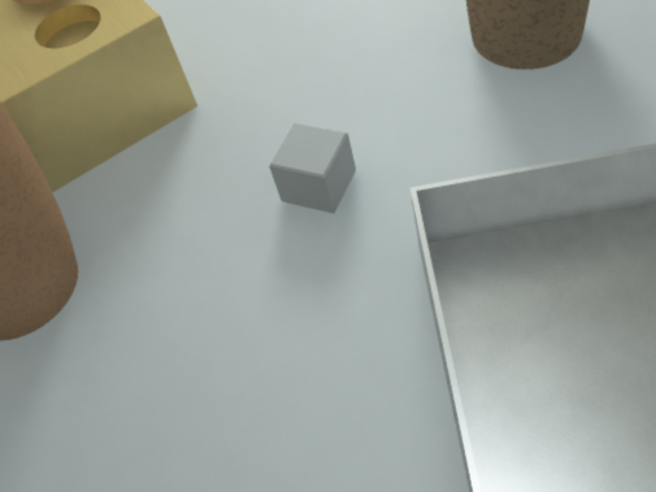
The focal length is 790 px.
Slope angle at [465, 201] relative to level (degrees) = 90
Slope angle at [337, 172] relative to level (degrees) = 90
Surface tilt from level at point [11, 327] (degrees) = 77
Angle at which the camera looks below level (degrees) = 53
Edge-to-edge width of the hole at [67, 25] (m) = 0.034
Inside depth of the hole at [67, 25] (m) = 0.011
